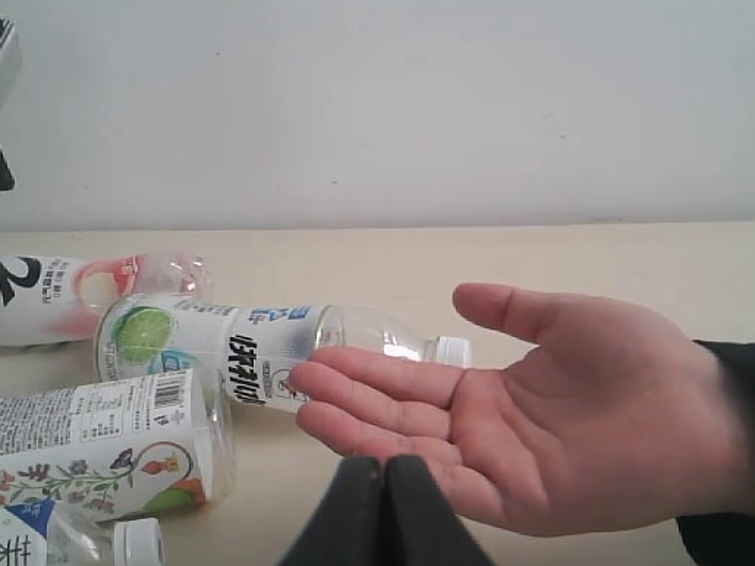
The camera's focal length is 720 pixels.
Distance-wise, which is closer to the fingertips: the lime-label bottle at (236,352) or the black-capped red-pink bottle at (46,295)?
The lime-label bottle.
Along the approach axis only, how far from the fingertips to the flower-label bottle at (75,446)? No need to be exact.
0.19 meters.
how far left or right do the fingers have to go to be in line with the flower-label bottle at (75,446)
No need to be exact.
0.14 meters to the left.
